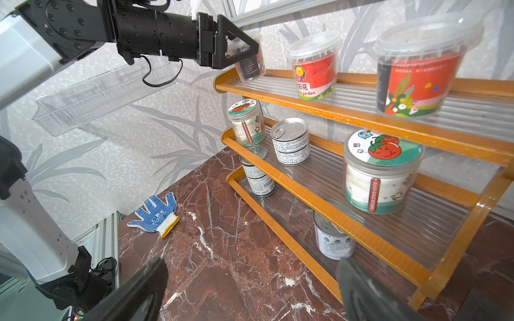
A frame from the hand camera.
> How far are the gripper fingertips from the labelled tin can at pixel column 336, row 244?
roughly 0.286 m
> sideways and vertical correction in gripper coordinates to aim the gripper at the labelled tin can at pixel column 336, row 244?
0.150 m right, then 0.180 m down
